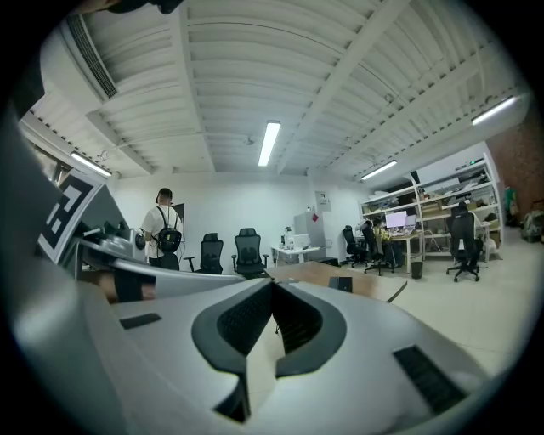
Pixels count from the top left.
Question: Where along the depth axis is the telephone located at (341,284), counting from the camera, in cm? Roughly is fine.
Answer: 49 centimetres

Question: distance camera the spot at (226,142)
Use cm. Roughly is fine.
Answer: 211 centimetres

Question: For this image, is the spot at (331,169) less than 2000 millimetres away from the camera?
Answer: No

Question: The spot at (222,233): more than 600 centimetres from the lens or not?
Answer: No

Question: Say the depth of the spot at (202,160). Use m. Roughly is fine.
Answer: 2.56 metres

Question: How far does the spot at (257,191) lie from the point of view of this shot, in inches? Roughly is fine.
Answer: 117 inches

